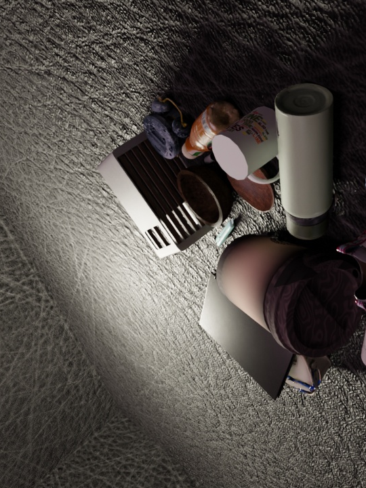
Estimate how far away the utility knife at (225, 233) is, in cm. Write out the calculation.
Edges: (232, 218), (217, 246)
Physical size across the line of sight ~ 6.3 cm
Size in the image = sqrt((232 - 217)**2 + (246 - 218)**2) = 32 px
Focal length ~ 620 px
Distance = focal length * physical size / size in the image = 620 * 6.3 / 32 = 122.1 cm
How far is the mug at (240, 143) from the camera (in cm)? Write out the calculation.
Edges: (215, 161), (276, 119)
Physical size across the line of sight ~ 10.8 cm
Size in the image = sqrt((276 - 215)**2 + (161 - 119)**2) = 74 px
Distance = focal length * physical size / size in the image = 620 * 10.8 / 74 = 90.5 cm
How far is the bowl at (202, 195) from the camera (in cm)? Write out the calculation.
Edges: (191, 166), (221, 223)
Physical size across the line of sight ~ 11.8 cm
Size in the image = sqrt((221 - 191)**2 + (223 - 166)**2) = 64 px
Distance = focal length * physical size / size in the image = 620 * 11.8 / 64 = 114.3 cm
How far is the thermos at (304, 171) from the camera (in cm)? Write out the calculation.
Edges: (304, 83), (304, 240)
Physical size across the line of sight ~ 22.0 cm
Size in the image = 240 - 83 = 157 px
Distance = focal length * physical size / size in the image = 620 * 22.0 / 157 = 86.9 cm
